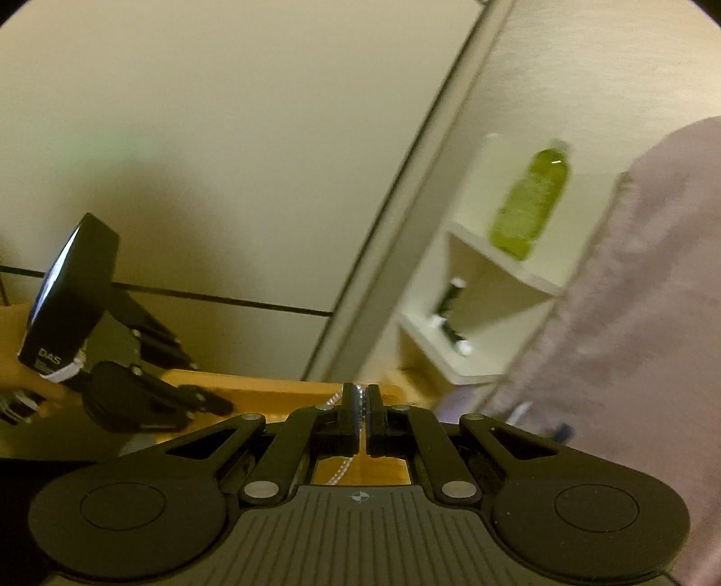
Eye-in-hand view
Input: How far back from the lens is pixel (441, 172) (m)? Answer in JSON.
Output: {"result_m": 0.503}
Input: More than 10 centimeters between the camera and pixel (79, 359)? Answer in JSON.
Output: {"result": true}
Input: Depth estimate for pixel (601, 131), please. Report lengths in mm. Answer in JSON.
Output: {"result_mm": 294}
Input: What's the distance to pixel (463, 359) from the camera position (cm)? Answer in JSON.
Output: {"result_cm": 37.1}
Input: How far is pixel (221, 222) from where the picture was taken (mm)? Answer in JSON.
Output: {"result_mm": 426}
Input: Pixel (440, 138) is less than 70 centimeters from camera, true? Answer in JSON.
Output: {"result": true}
